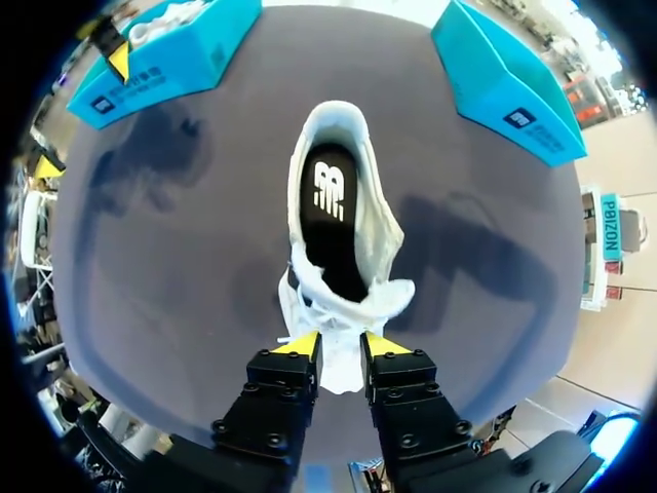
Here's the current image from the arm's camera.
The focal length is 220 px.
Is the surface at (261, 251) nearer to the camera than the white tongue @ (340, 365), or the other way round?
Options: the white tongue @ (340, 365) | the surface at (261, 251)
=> the white tongue @ (340, 365)
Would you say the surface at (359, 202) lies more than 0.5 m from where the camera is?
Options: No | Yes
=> No
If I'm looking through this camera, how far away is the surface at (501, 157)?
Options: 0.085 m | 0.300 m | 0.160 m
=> 0.300 m
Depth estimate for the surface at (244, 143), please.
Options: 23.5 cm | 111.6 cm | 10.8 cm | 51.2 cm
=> 23.5 cm
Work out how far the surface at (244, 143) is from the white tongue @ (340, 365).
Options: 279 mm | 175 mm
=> 279 mm
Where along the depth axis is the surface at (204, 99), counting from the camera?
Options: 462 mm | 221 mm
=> 221 mm
